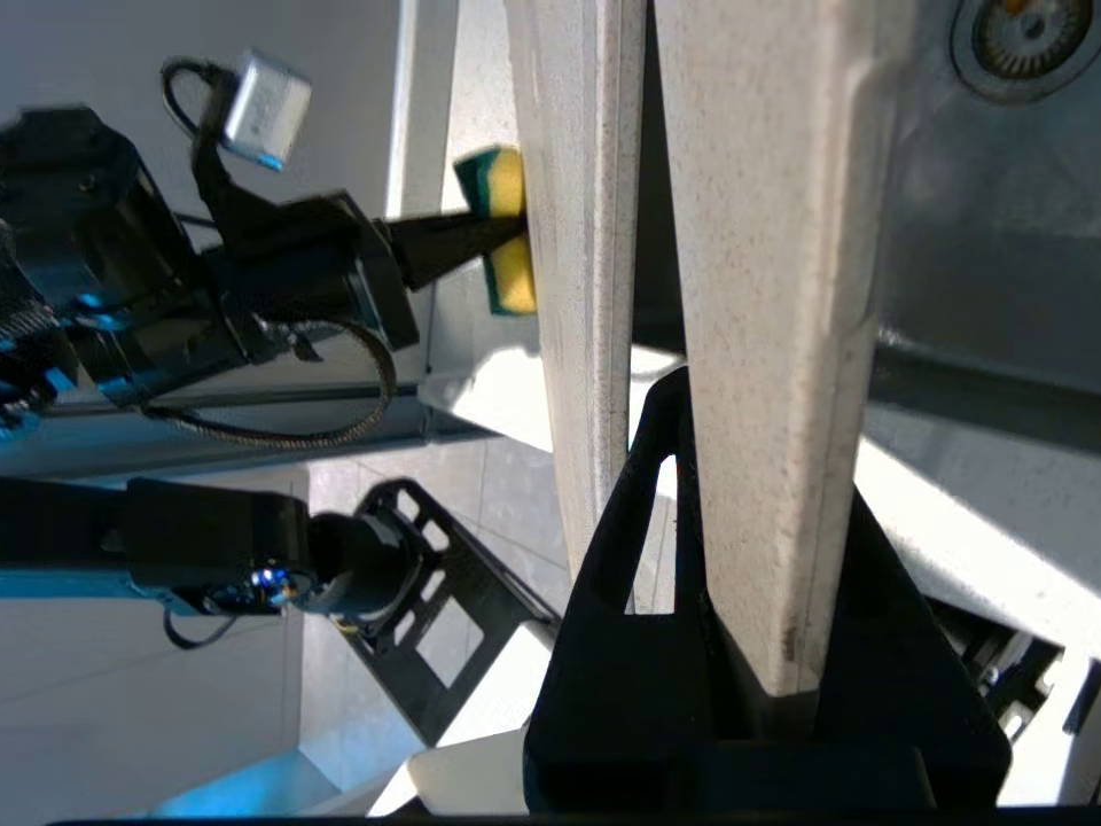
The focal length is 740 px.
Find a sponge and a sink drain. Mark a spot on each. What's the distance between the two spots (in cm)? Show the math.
Sponge: at (489, 170), depth ≈ 40.0 cm
Sink drain: at (1024, 41), depth ≈ 54.8 cm
Difference in the image plane ≈ 39.7 cm
Depth difference = 54.8 - 40.0 = 14.8 cm
Total distance = sqrt(difference in the image plane^2 + depth difference^2) = sqrt(39.7^2 + 14.8^2) = 42.4 cm
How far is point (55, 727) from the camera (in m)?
2.235
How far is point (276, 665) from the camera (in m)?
2.661
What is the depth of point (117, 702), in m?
2.334
